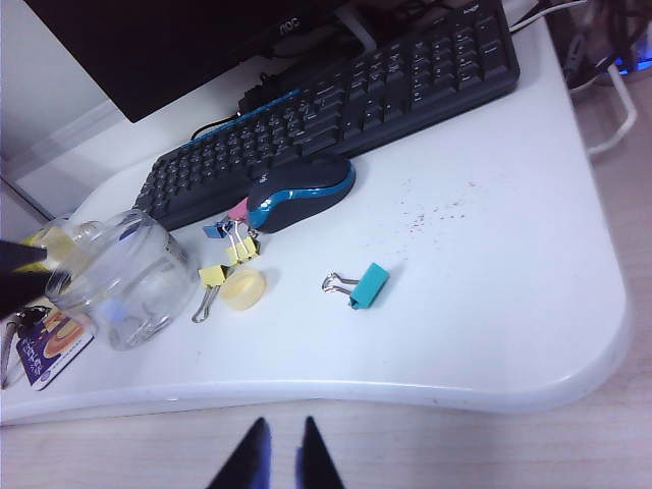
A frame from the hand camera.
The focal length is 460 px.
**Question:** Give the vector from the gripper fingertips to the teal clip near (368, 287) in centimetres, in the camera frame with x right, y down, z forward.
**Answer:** (3.0, -1.2, 16.7)

